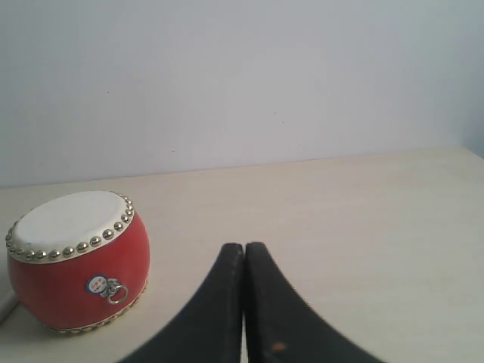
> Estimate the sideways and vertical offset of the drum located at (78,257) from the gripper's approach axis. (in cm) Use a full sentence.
In the gripper frame, pointing the fingers straight at the drum located at (78,257) calls for a shift of 14.6 centimetres to the left and 12.1 centimetres down.
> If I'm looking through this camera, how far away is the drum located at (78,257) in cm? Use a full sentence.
The drum located at (78,257) sits 33.8 centimetres from the camera.
